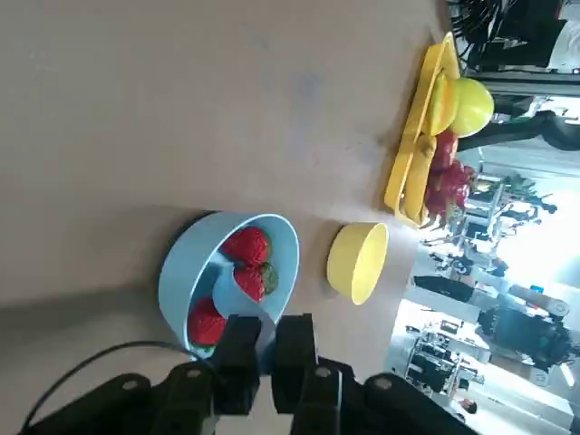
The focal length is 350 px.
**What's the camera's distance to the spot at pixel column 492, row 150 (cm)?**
559.6 cm from the camera.

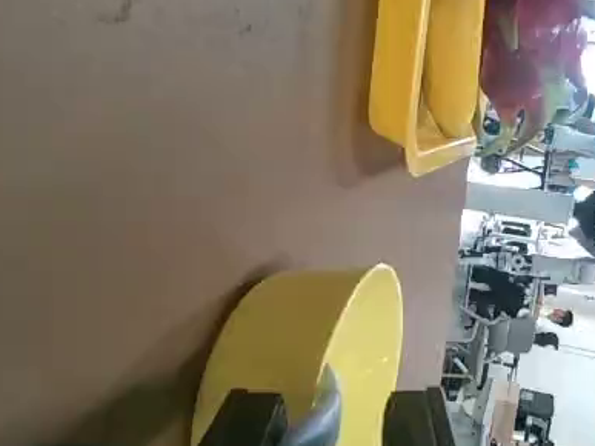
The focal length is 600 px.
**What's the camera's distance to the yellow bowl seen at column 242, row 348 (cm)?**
20.2 cm from the camera.

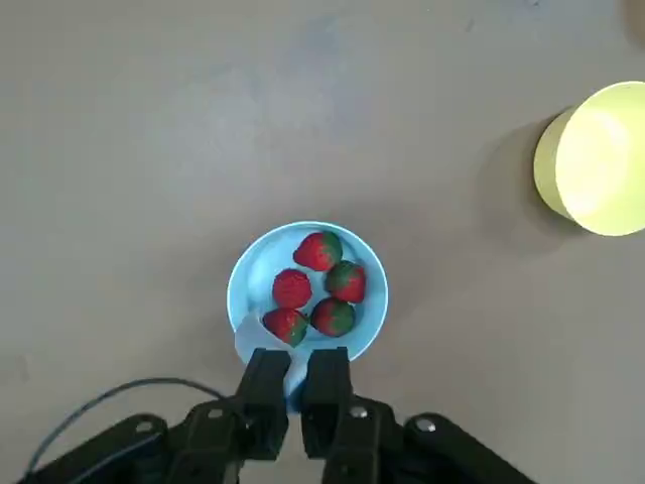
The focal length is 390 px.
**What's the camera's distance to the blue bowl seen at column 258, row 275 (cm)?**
31.5 cm from the camera.

